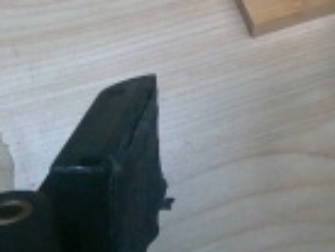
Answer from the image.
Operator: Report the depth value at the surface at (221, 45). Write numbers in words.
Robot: Twenty-one centimetres.
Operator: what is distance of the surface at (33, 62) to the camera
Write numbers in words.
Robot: Twenty-two centimetres.
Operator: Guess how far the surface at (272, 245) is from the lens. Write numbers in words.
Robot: Eighteen centimetres.
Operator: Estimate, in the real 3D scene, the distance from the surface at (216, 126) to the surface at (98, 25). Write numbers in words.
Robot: Seven centimetres.
